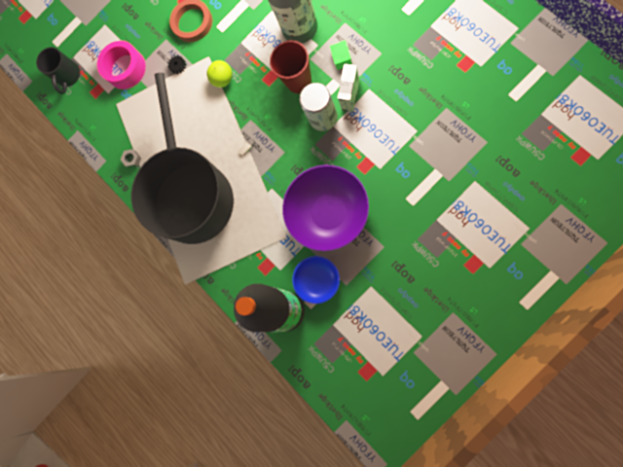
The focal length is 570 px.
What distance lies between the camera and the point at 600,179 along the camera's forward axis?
1192 millimetres

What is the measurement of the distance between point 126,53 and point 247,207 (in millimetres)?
515

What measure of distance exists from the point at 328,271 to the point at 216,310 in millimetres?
1061

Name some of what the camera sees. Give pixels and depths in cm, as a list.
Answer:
- cup (291, 64): 131.9 cm
- can (318, 106): 119.5 cm
- nut (127, 157): 137.7 cm
- bowl (325, 207): 128.0 cm

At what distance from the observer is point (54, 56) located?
1426 mm

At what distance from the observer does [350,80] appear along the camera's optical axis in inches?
49.00

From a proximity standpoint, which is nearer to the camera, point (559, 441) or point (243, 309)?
point (243, 309)

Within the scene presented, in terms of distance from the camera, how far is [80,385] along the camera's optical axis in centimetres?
225.9

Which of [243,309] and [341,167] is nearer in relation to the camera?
[243,309]

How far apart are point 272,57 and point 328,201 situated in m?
0.336

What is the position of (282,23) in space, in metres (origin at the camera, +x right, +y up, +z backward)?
(-0.064, 0.467, -1.279)

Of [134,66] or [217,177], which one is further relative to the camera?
[134,66]

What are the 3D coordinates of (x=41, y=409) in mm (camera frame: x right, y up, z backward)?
(-1025, -667, -2166)

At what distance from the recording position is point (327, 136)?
1310 mm

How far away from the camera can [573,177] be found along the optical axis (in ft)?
3.944

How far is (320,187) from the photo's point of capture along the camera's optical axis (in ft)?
4.206

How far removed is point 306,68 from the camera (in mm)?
1230

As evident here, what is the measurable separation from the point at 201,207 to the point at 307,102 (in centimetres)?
35.1
